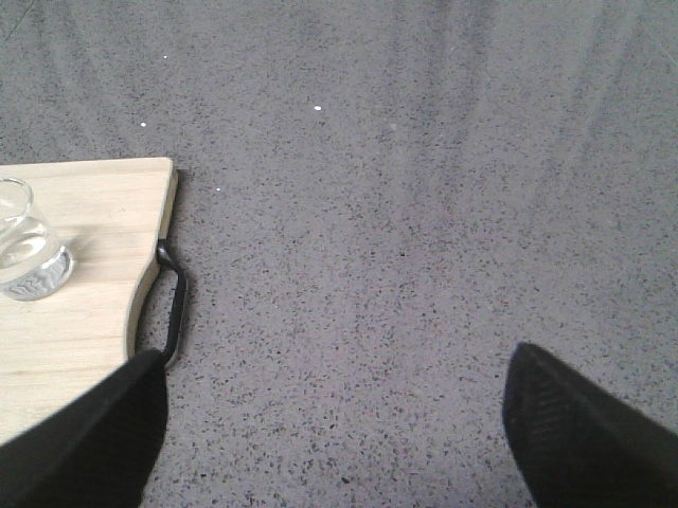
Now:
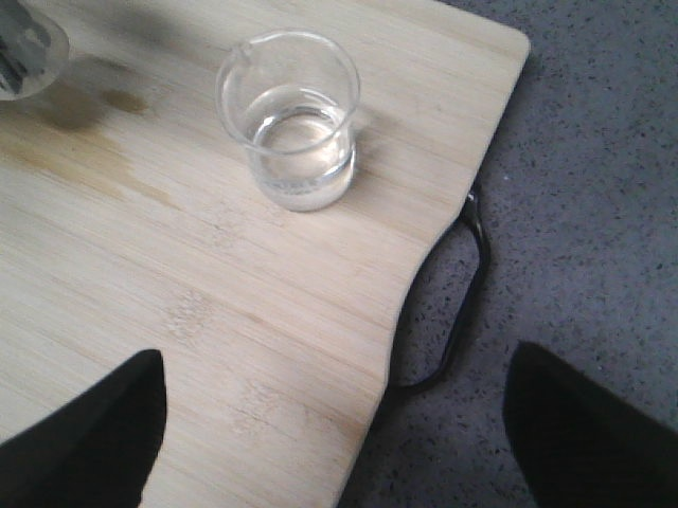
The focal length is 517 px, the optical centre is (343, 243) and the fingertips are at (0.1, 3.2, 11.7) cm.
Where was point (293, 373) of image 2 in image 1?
[57, 391]
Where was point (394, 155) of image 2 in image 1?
[100, 243]
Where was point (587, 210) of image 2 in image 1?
[243, 231]
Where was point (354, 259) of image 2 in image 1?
[86, 309]
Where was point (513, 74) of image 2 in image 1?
[165, 178]
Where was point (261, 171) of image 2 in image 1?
out of view
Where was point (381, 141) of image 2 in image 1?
[89, 239]
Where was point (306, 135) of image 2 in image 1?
[28, 249]
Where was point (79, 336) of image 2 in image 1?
out of view
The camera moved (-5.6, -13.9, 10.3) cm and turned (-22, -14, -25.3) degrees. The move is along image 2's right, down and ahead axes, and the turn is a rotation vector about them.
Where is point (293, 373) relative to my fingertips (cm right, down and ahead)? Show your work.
Match in image 1: (57, 391)
Lens distortion: small
With the camera's turn undone = (57, 391) rotated by (22, 14, 25.3) degrees = (211, 92)
Shift in y = 92 − 373 = -281 px
Pixels from centre = 92 − 243 = -151 px
Depth = (focal length × move down − pixels from centre × move ahead) / shift = (517 × (-13.9) − (-151) × 10.3) / (-281) = (-7186.3 − (-1555.3)) / (-281) = -5631 / (-281) = 20.0 cm
Right of the camera = (x − centre x) × depth / focal length = (293 − 343) × 20.0 / 517 = -1.9 cm
Down from the camera = (y − centre y) × depth / focal length = (373 − 243) × 20.0 / 517 = 5.0 cm
Offset = (right, down, depth) − fingertips = (-1.9, 5.0, 20.0) − (0.1, 3.2, 11.7) = (-2.0, 1.8, 8.3) cm
Would the fingertips close on that exact spot? no
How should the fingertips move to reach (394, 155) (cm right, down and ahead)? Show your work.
Match in image 1: (100, 243)
Lens distortion: small
With the camera's turn undone = (100, 243) rotated by (22, 14, 25.3) degrees = (289, -36)
Shift in y = -36 − 155 = -191 px
Pixels from centre = -36 − 243 = -279 px
Depth = (focal length × move down − pixels from centre × move ahead) / shift = (517 × (-13.9) − (-279) × 10.3) / (-191) = (-7186.3 − (-2873.7)) / (-191) = -4312.6 / (-191) = 22.6 cm
Right of the camera = (x − centre x) × depth / focal length = (394 − 343) × 22.6 / 517 = 2.2 cm
Down from the camera = (y − centre y) × depth / focal length = (155 − 243) × 22.6 / 517 = -3.8 cm
Offset = (right, down, depth) − fingertips = (2.2, -3.8, 22.6) − (0.1, 3.2, 11.7) = (2.1, -7.0, 10.9) cm
Would the fingertips close on that exact spot? no
